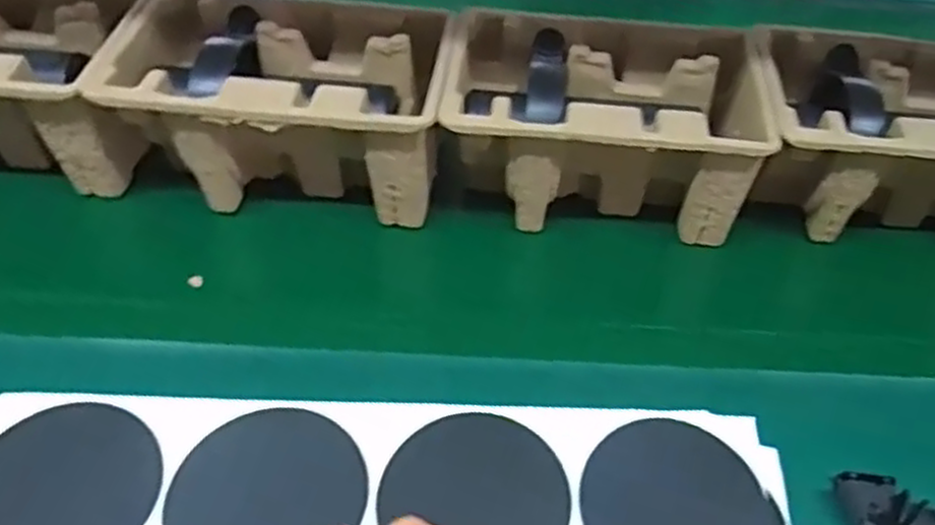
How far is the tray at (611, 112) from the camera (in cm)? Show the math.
Edges: (438, 114), (782, 142)
True span ≈ 26.2 cm
Span in the image = √((782 − 438)² + (142 − 114)²) = 345 px
Focal length ≈ 770 px
Depth = focal length × true span / span in the image = 770 × 26.2 / 345 = 58.5 cm
